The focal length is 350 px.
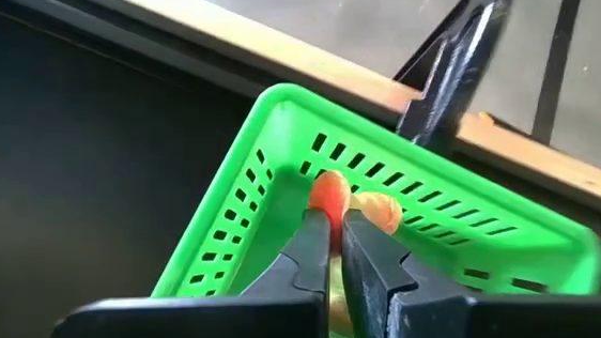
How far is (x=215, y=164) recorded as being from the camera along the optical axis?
159 millimetres

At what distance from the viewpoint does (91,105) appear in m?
0.16

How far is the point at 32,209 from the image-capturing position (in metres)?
0.15

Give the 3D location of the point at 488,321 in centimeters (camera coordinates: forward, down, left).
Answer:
(3.5, 1.6, -1.9)

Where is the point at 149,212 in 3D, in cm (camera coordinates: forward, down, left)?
(15.2, 1.9, 6.5)

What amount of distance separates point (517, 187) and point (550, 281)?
54 millimetres

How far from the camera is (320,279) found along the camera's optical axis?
64mm

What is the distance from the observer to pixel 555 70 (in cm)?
126.8

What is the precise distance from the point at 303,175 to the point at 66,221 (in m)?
0.10

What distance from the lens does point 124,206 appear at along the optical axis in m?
0.15

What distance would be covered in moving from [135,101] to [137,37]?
28 mm

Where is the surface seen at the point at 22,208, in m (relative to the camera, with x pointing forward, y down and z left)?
(0.146, 0.016, 0.115)

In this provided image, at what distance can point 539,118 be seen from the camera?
47.78 inches

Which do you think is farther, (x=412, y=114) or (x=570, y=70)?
(x=570, y=70)

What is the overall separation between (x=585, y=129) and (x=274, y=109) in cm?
154.0

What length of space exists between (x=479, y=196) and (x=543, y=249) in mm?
34

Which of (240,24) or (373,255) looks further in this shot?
(240,24)

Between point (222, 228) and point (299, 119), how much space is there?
0.04m

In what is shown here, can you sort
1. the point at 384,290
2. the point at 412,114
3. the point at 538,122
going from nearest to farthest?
the point at 384,290, the point at 412,114, the point at 538,122

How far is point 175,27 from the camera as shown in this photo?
155 millimetres

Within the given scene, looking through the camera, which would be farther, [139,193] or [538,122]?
[538,122]

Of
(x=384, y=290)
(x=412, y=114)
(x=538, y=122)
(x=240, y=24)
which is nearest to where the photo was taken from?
(x=384, y=290)

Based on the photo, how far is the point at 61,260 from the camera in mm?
144
